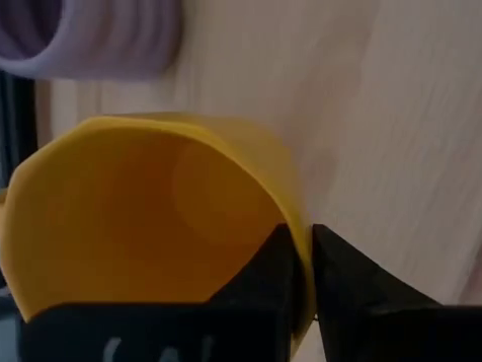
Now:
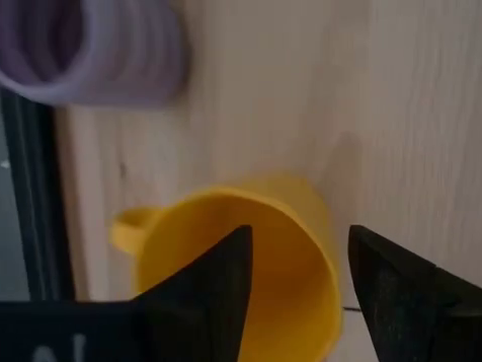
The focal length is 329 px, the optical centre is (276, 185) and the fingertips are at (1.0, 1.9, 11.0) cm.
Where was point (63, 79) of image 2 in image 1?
[45, 49]
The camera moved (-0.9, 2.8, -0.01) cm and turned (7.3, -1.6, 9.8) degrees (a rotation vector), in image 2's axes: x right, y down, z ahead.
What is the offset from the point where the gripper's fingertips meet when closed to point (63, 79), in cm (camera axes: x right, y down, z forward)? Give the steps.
In image 1: (45, 49)
Lens distortion: small
Without the rotation = (45, 49) rotated by (-7.3, 1.6, -9.8) degrees = (51, 135)
Disparity in y = 135 − 79 = 56 px
Pixels from centre = 135 − 185 = -50 px
Depth = (focal length × move down − pixels from centre × move ahead) ÷ disparity = (329 × 2.8 − (-50) × (-0.01)) ÷ 56 = (921.2 − 0.5) ÷ 56 = 920.7 ÷ 56 = 16.4 cm
Right of the camera ≈ -10.8 cm
Down from the camera ≈ -5.4 cm
Offset = (right, down, depth) − fingertips = (-10.8, -5.4, 16.4) − (1.0, 1.9, 11.0) = (-11.8, -7.3, 5.4) cm
Between the fingers? no
